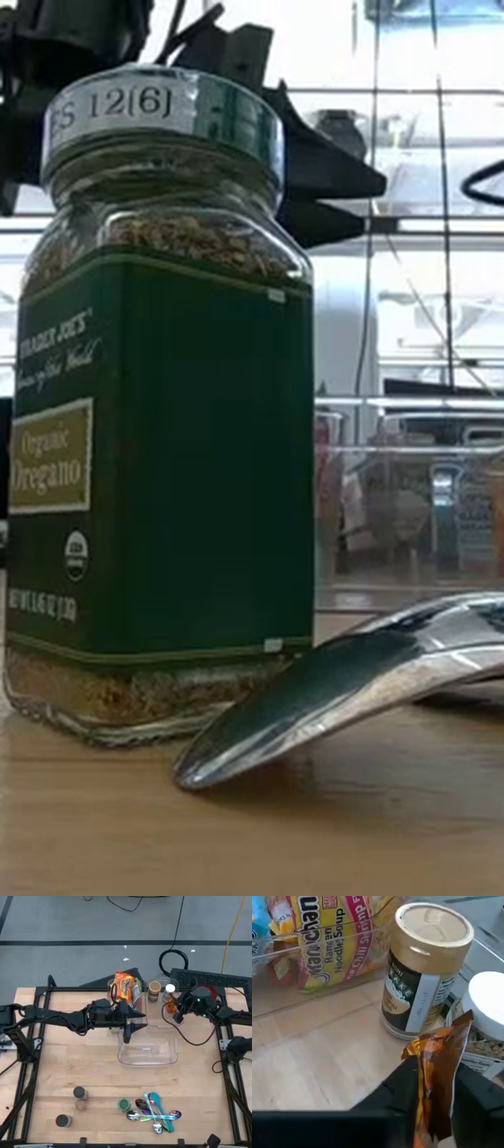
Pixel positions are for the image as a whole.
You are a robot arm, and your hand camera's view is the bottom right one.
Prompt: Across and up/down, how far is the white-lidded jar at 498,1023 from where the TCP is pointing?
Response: right: 3.7cm, then up: 1.4cm

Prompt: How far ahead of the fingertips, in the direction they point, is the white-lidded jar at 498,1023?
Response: ~1.6cm

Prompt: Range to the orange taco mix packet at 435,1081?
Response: ~8.9cm

